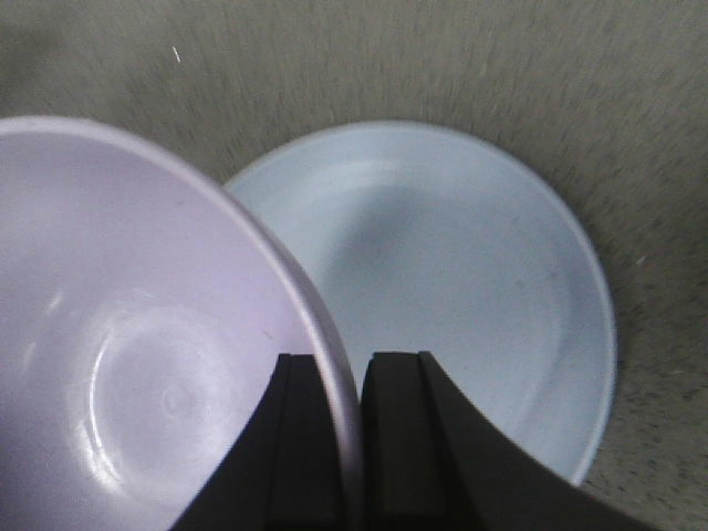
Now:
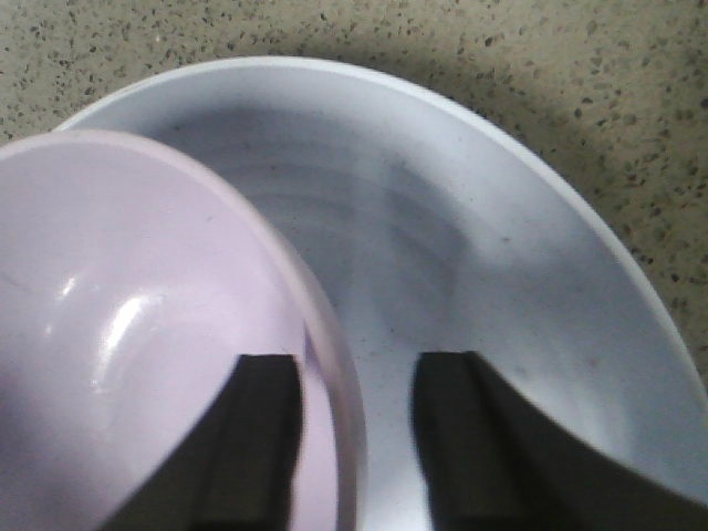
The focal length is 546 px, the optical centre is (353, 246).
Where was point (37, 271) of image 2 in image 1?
[274, 209]
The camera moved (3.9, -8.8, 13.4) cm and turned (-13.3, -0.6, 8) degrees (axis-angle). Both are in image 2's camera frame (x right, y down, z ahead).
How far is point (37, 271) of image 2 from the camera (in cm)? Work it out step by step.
In image 1: (274, 209)
Lens distortion: small
Corrected for the turn = (274, 209) rotated by (13.3, 0.6, -8) degrees = (263, 90)
Disparity in x = 263 − 37 = 226 px
Pixels from centre = 263 − 353 = -90 px
Depth = (focal length × move right − pixels from centre × move ahead) ÷ disparity = (546 × 3.9 − (-90) × 13.4) ÷ 226 = (2129.4 − (-1206)) ÷ 226 = 3335.4 ÷ 226 = 14.8 cm
